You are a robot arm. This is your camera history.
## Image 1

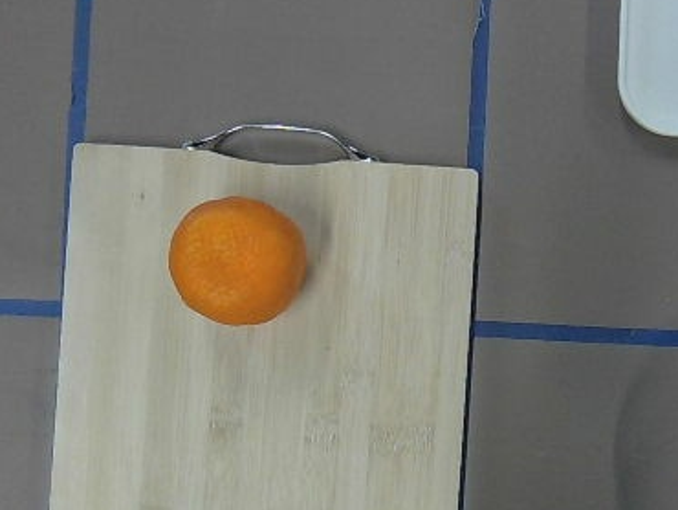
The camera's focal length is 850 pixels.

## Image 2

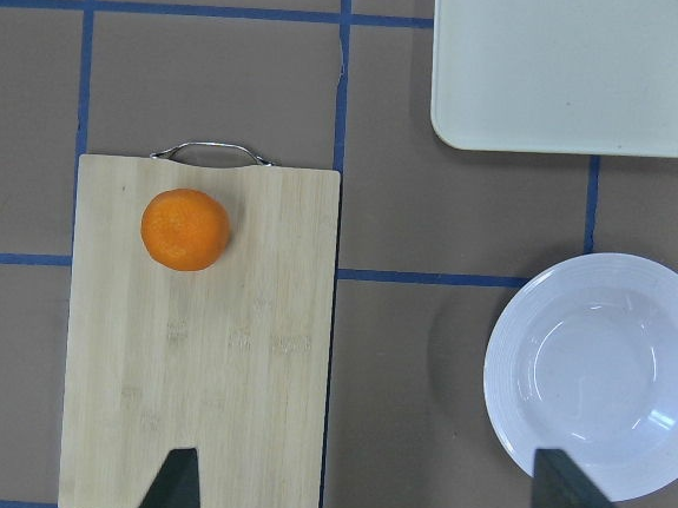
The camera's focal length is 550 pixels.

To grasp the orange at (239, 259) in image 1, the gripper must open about seven centimetres.
